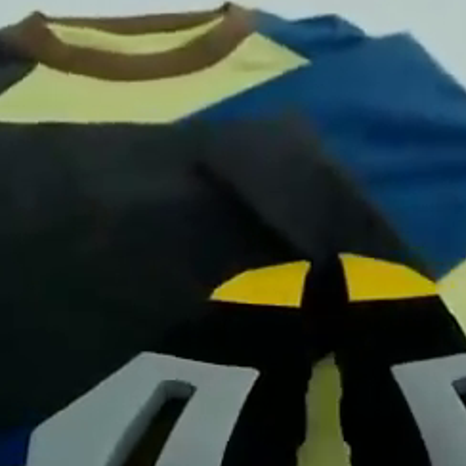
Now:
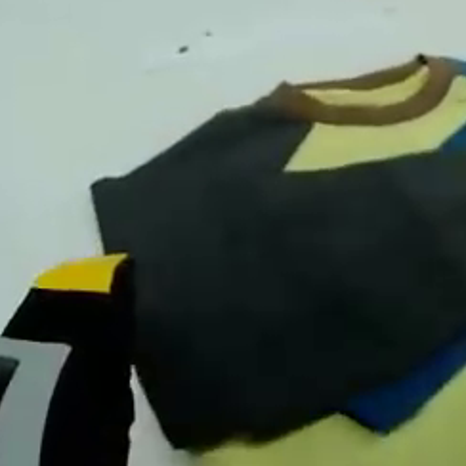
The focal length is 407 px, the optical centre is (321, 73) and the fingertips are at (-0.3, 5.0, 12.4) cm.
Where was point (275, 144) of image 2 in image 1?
out of view
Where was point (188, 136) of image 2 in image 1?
out of view
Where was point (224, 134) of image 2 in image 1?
out of view
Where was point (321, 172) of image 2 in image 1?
[7, 126]
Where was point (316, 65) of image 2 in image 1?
[99, 2]
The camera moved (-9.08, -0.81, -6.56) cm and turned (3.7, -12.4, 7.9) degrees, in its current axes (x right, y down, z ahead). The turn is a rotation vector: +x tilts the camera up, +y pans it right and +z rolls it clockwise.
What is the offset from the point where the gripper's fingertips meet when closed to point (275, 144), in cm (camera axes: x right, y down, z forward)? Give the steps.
Match in image 1: out of view, so can't triangulate
Depth by eye: about 23.0 cm
Right of the camera = (x - centre x) * depth / focal length = (275 - 321) * 23.0 / 407 = -2.6 cm
Down from the camera = (y - centre y) * depth / focal length = (144 - 73) * 23.0 / 407 = 4.0 cm
From the fingertips = (right, down, depth) - fingertips = (-2.6, 4.0, 23.0) - (-0.3, 5.0, 12.4) = (-2.3, -1.0, 10.6) cm
Between the fingers? no
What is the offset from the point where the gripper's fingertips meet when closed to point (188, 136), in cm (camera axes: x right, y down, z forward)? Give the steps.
Match in image 1: out of view, so can't triangulate
Depth by eye: about 23.1 cm
Right of the camera: about -8.0 cm
Down from the camera: about 3.8 cm
From the fingertips = (right, down, depth) - fingertips = (-8.0, 3.8, 23.1) - (-0.3, 5.0, 12.4) = (-7.7, -1.2, 10.7) cm
Between the fingers? no
